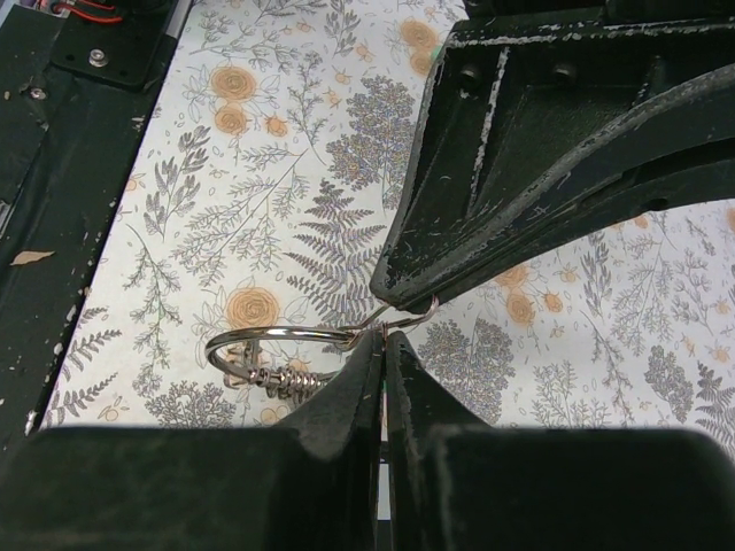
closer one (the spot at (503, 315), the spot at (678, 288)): The spot at (503, 315)
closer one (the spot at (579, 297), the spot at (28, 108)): The spot at (28, 108)
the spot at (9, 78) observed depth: 15.4in
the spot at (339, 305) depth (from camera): 15.9in
